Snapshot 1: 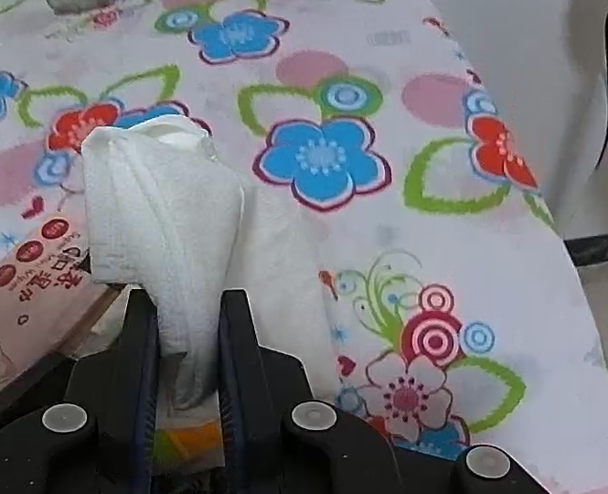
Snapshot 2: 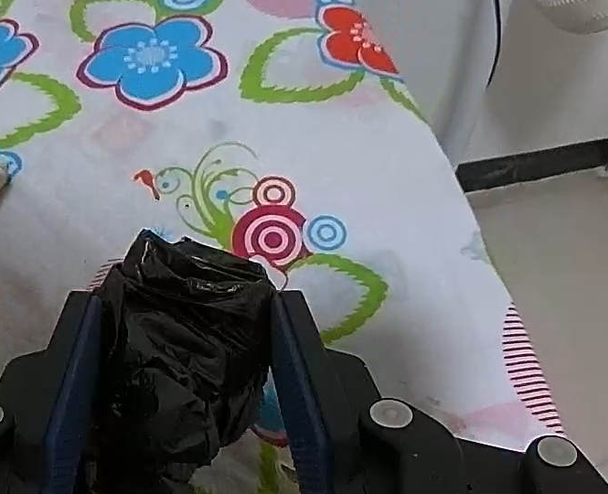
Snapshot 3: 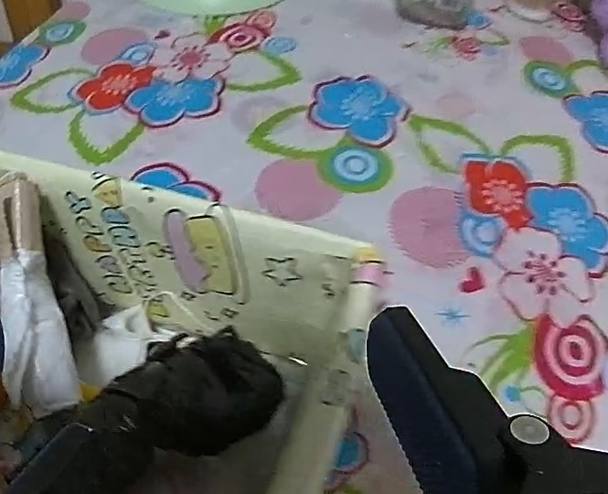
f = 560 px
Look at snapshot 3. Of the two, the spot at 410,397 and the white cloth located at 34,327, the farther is the white cloth located at 34,327.
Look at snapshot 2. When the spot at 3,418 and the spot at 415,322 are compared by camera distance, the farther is the spot at 415,322.
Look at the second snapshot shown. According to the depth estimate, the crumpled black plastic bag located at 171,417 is 10.5 centimeters from the camera.
